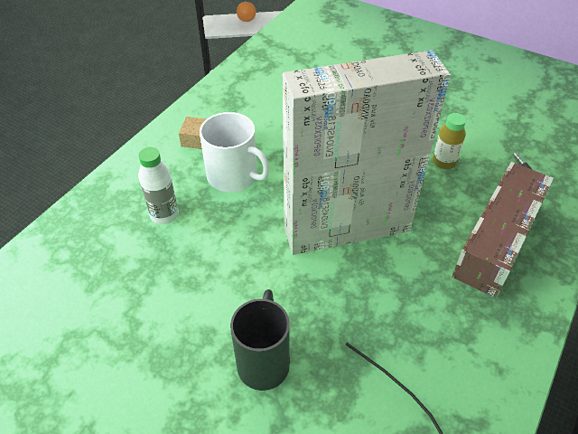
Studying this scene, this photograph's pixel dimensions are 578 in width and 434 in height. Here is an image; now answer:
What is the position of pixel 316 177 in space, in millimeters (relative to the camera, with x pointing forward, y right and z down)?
(738, 36, -52)

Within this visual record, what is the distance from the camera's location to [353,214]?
2.679 feet

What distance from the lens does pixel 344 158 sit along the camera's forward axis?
2.376 ft

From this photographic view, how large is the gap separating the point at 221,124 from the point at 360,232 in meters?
0.296

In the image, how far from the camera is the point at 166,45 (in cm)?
258.1

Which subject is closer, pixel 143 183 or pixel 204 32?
pixel 143 183

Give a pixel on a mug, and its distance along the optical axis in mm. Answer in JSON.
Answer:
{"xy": [231, 161], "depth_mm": 888}

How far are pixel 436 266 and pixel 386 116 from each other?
0.271 meters

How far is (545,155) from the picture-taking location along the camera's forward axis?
0.998 m

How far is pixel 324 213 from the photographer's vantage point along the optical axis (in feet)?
2.620

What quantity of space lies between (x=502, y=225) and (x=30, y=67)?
2.306 m

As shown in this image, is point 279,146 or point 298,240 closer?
point 298,240

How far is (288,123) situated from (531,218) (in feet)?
1.286

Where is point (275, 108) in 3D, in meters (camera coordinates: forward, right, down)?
(1.083, -0.025, -0.208)

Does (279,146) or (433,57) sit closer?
(433,57)

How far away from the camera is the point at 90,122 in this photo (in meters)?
2.228

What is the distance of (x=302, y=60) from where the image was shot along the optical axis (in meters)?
1.189

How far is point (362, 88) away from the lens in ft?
2.115
